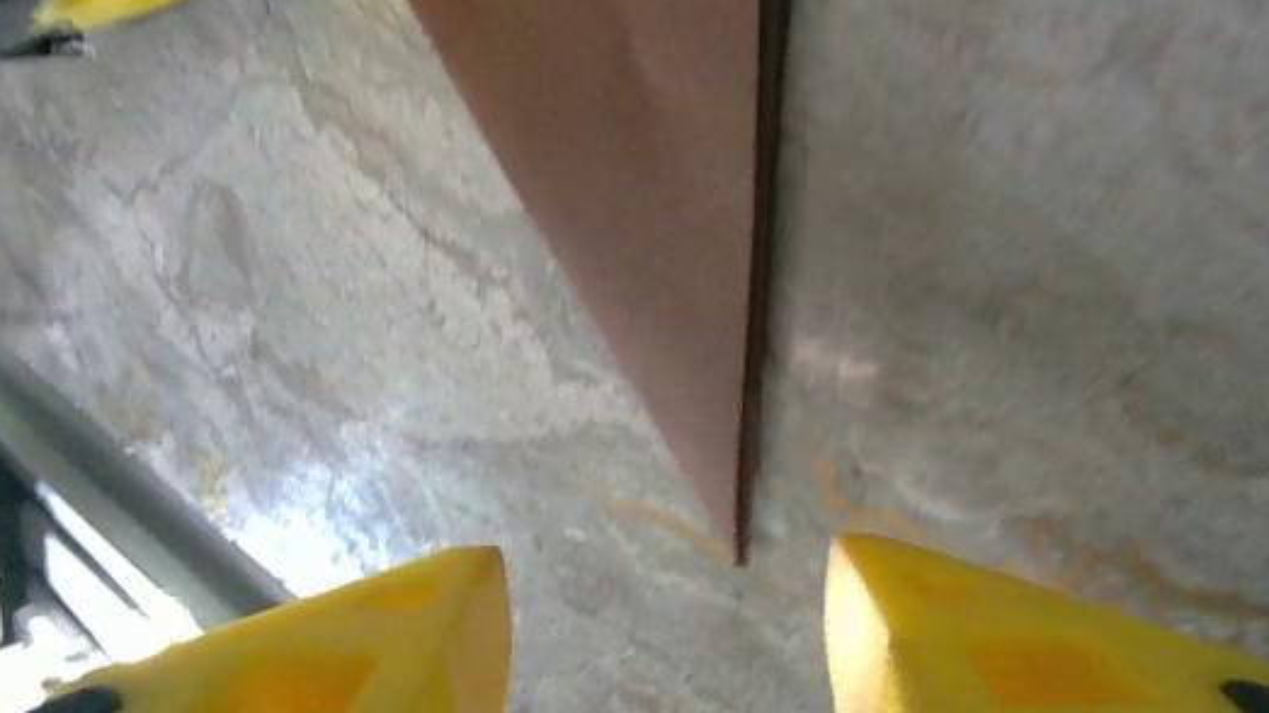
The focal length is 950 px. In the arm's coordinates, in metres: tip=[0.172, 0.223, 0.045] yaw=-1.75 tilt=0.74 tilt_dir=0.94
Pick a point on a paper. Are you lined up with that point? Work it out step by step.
Paper: pixel (632, 59)
Where the gripper would land, going straight down: (835, 478)
Offset right in the picture ≈ -0.026 m
Offset up in the picture ≈ 0.053 m
Picture right, in the arm's axes = (cos(yaw), sin(yaw)) = (cos(-1.75), sin(-1.75)) = (-0.178, -0.984)
Picture up, in the arm's axes = (-sin(yaw), cos(yaw)) = (0.984, -0.178)
Move = offset right * picture right + offset up * picture up = -0.026 * (-0.178, -0.984) + 0.053 * (0.984, -0.178) = (0.057, 0.016) m
New position = tip + move = (0.172, 0.223) + (0.057, 0.016) = (0.229, 0.239) m
Length of the move = sqrt(0.057^2 + 0.016^2) = 0.059 m
Lined up (within 0.02 m)? 0.059 >= 0.02, so no
